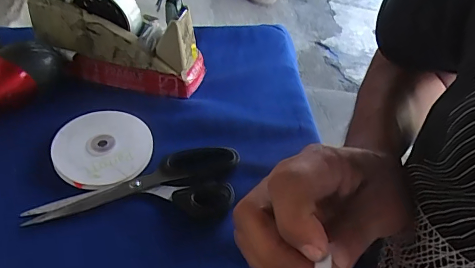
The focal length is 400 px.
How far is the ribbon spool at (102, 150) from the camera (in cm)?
45.3
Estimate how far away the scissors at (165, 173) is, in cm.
42.2
